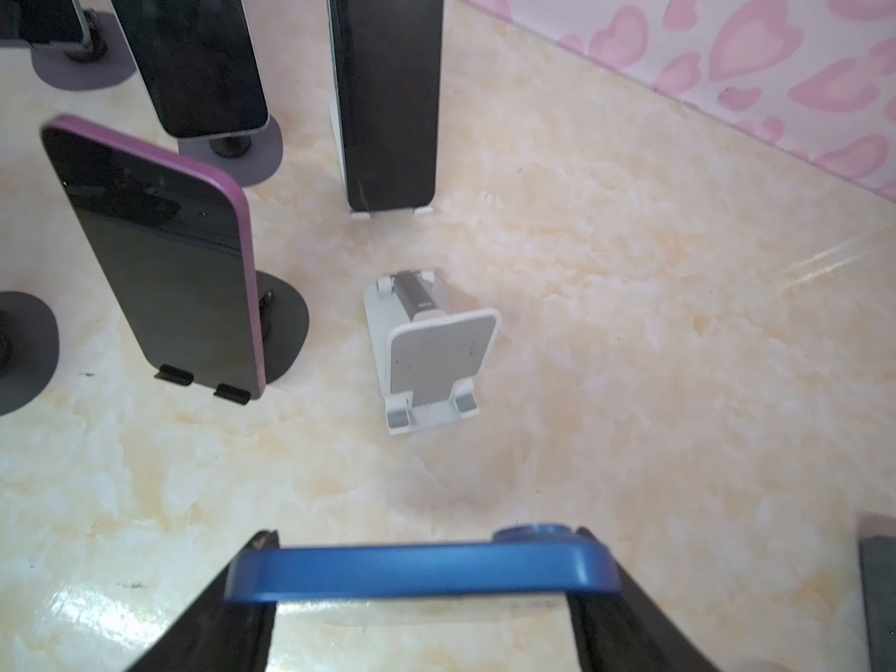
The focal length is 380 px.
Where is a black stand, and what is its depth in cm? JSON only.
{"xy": [0, 330], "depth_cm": 24.9}
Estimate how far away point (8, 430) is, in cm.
23.9
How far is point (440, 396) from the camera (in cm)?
26.8
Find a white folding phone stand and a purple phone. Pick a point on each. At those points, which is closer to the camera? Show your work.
White folding phone stand: at (429, 346), depth ≈ 21.2 cm
Purple phone: at (161, 208), depth ≈ 14.1 cm
Comparison: 14.1 < 21.2
Closer: purple phone
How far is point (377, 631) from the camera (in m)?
0.24
